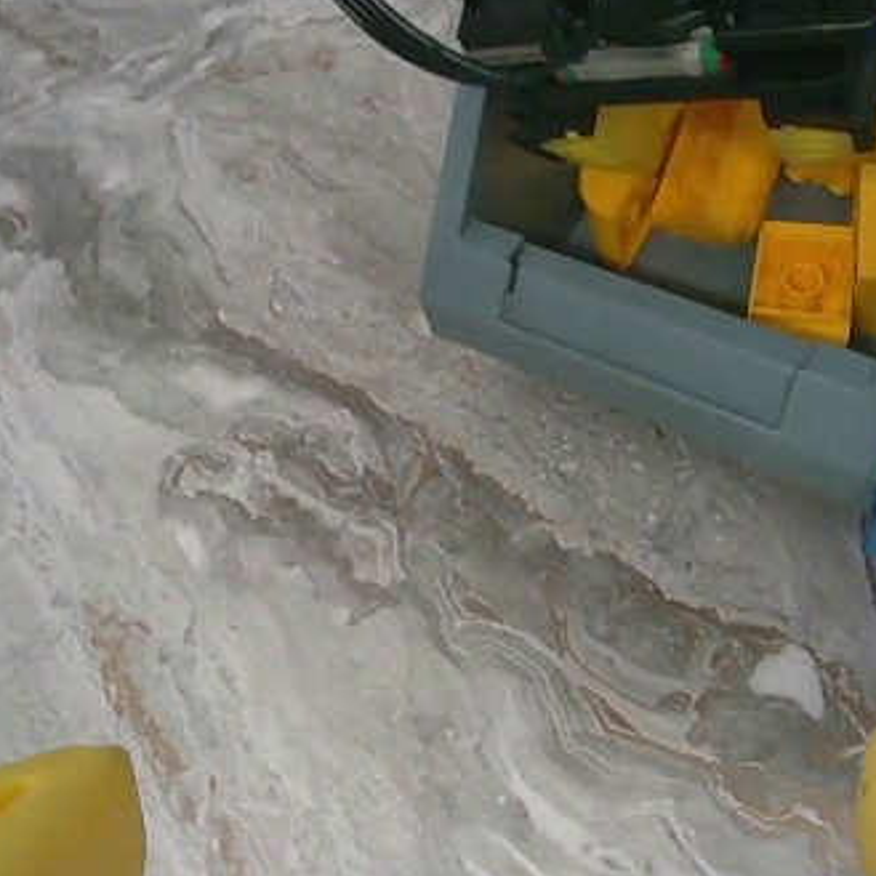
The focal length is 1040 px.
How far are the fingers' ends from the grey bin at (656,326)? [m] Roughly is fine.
0.22
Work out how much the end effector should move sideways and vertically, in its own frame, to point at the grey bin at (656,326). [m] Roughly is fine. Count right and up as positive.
(0.05, -0.04)
